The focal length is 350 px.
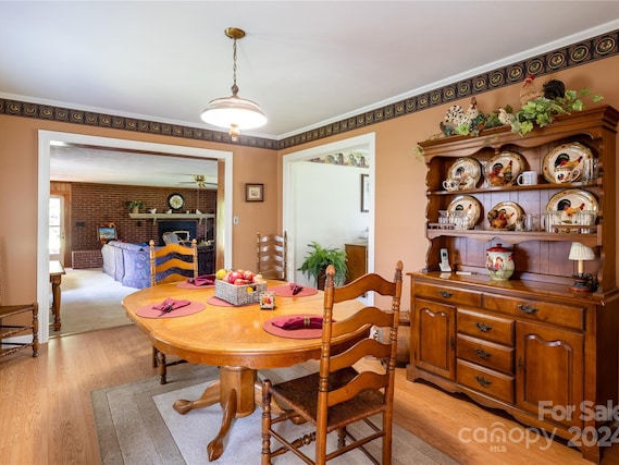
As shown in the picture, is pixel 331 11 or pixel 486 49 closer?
pixel 331 11

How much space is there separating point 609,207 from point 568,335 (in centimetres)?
78

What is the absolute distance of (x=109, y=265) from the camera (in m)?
7.68

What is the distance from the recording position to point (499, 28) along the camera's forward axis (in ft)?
7.00

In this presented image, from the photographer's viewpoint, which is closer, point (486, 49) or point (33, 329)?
point (486, 49)

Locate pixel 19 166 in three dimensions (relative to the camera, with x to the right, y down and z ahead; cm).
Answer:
(-276, -63, 328)

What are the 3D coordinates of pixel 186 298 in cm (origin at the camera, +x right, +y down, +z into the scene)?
(-78, 42, 221)

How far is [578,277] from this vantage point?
206cm

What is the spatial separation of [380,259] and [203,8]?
2.56 meters

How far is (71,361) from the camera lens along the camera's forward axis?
304 centimetres

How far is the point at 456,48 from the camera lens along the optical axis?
2.37 m

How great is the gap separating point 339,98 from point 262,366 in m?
2.68

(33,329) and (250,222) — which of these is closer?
(33,329)

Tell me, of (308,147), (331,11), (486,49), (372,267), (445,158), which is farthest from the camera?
(308,147)

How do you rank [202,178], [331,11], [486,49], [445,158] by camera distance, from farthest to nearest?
[202,178] → [445,158] → [486,49] → [331,11]

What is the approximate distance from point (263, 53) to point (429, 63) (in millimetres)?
1203

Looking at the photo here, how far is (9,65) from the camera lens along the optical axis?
2.59 meters

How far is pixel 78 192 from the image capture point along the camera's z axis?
882 centimetres

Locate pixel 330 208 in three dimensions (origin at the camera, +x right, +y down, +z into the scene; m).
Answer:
(0.31, -0.37, 5.43)

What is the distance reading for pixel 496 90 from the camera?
105 inches

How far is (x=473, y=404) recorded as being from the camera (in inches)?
94.7

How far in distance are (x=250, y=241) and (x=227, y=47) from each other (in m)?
2.71

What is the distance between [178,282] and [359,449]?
1.73m
